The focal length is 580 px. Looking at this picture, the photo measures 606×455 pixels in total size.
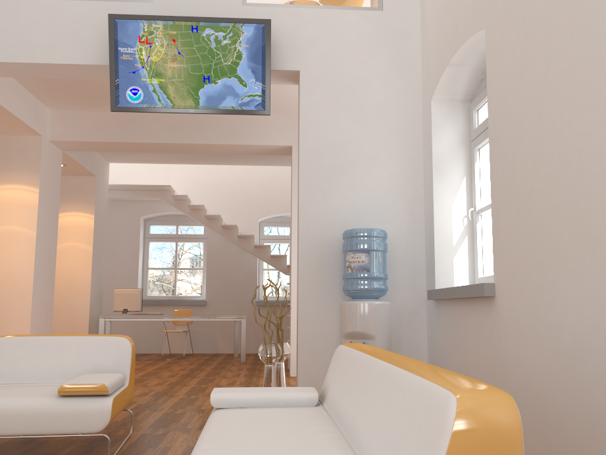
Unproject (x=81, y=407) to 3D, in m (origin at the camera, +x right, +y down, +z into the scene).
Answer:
(-1.20, 0.97, 3.16)

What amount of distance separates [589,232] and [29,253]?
6602 millimetres

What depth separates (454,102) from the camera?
16.5 ft

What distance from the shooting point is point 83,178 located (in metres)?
9.60

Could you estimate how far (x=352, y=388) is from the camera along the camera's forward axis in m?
2.34

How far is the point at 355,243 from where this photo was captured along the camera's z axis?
4.71m

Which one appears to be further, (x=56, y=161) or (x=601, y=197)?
(x=56, y=161)

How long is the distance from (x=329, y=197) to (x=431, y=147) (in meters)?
0.97

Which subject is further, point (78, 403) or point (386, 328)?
point (386, 328)

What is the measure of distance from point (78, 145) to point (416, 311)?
5.18 meters

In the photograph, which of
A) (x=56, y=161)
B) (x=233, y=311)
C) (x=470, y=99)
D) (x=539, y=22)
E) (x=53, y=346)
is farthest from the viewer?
(x=233, y=311)

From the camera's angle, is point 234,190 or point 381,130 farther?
point 234,190

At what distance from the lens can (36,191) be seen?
7304 millimetres

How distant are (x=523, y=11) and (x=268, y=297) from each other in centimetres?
913

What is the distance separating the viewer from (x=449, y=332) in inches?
173

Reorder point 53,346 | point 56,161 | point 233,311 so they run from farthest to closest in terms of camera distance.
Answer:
1. point 233,311
2. point 56,161
3. point 53,346

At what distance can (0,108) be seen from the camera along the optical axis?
642cm

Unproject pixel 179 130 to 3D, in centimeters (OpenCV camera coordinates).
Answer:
(-162, -128, 771)

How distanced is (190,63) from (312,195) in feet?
5.14

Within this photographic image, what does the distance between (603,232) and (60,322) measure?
28.5 ft

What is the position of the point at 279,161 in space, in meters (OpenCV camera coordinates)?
(-0.40, -1.14, 10.18)

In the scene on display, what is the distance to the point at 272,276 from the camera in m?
13.5

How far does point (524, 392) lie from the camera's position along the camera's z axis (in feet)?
9.99
